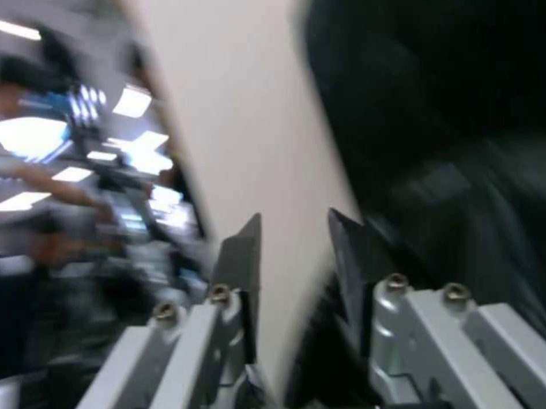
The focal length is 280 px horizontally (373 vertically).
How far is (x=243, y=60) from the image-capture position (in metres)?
0.541

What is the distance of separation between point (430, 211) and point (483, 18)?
169 millimetres

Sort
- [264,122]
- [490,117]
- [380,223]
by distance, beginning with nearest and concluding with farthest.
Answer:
[490,117]
[380,223]
[264,122]

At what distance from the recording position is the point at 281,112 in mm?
515

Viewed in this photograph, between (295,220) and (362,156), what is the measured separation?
20.7 centimetres

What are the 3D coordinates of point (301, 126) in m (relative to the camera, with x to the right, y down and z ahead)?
(0.050, -0.104, 0.497)

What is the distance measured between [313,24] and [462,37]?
0.573ft

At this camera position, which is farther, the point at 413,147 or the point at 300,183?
the point at 300,183

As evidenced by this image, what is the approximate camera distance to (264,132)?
0.553 metres

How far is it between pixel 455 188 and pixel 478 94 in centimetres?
8.5

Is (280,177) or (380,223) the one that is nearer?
(380,223)

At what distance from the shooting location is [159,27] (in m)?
0.673

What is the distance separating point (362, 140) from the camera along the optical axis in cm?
38.0

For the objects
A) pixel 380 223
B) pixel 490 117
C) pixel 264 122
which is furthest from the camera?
pixel 264 122

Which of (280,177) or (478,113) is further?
(280,177)

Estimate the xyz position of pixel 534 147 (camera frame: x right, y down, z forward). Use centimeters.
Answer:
(25.5, -4.2, 27.0)

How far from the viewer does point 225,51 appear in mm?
562

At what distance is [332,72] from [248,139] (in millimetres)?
251

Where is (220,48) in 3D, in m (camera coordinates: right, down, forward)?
(-0.106, -0.237, 0.568)

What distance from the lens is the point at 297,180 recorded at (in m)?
0.533

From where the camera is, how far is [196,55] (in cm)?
62.0

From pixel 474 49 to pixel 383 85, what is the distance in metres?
0.096

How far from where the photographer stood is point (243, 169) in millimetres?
619
